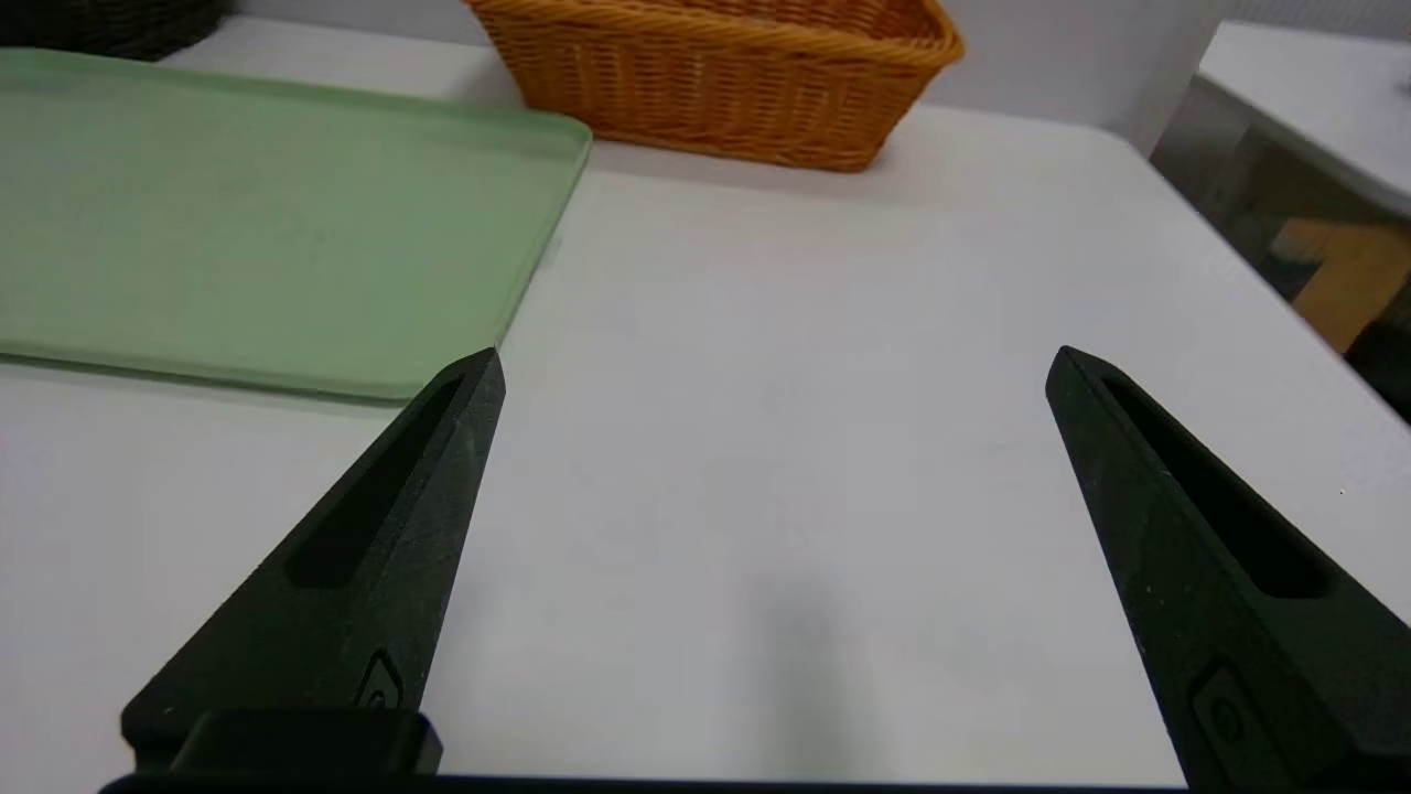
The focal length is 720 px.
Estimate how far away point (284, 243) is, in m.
0.326
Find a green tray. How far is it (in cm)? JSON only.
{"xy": [277, 235], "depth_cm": 33.0}
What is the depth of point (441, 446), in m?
0.092
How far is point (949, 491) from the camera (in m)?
0.257
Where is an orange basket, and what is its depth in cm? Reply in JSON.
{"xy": [776, 81], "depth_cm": 40.2}
